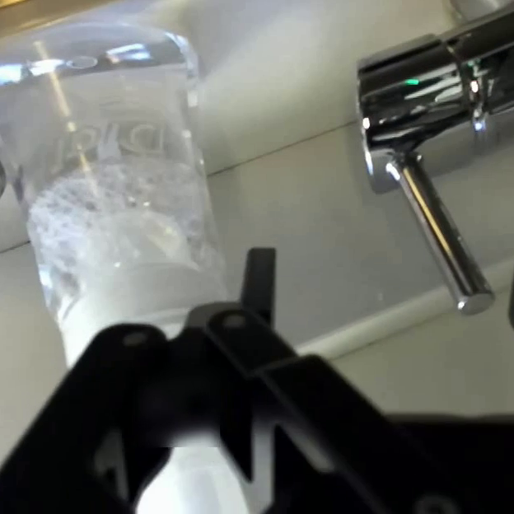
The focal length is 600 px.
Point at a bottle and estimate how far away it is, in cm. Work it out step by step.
Location: (110, 168)
Edge pixels: (21, 208), (200, 152)
Size in the image = √((200 - 21)² + (208 - 152)²) = 188 px
Physical size ≈ 5.6 cm
Distance from the camera = focal length · physical size / size in the image = 600 · 5.6 / 188 = 17.9 cm
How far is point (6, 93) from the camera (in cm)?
21.2
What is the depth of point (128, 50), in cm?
22.1
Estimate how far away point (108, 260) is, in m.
0.161
